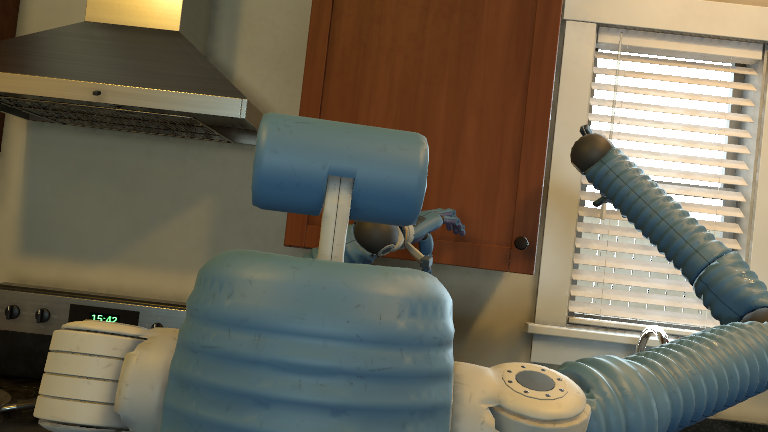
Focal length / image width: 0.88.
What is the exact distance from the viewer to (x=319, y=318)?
653 millimetres

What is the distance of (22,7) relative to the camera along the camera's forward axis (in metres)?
2.021

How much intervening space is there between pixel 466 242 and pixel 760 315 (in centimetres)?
62.4

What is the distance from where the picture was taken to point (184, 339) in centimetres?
70.0

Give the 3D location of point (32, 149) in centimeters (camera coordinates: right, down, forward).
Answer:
(-103.8, -19.6, 200.7)

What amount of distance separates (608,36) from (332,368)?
1.674 m

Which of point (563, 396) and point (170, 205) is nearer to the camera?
point (563, 396)

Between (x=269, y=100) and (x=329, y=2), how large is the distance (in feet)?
1.434

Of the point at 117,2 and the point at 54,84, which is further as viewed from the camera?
the point at 117,2

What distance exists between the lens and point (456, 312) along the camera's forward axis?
1.979 m

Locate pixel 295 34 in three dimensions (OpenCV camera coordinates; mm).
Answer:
(-262, -537, 2010)

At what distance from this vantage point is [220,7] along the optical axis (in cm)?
201.5

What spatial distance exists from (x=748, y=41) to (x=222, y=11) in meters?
1.552

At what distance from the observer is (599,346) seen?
1.956 metres

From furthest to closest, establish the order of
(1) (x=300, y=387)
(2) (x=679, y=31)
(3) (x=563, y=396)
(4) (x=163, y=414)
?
1. (2) (x=679, y=31)
2. (3) (x=563, y=396)
3. (4) (x=163, y=414)
4. (1) (x=300, y=387)

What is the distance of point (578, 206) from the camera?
198.6 centimetres

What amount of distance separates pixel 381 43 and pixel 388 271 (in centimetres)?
103.8

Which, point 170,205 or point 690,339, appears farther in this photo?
point 170,205

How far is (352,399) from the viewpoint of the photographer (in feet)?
2.112

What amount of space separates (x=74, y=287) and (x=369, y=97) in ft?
3.503

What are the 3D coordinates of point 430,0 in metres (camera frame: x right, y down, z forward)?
(0.109, -0.504, 1.591)

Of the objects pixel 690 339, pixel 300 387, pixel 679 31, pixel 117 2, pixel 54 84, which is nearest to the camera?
pixel 300 387

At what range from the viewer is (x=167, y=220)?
78.58 inches
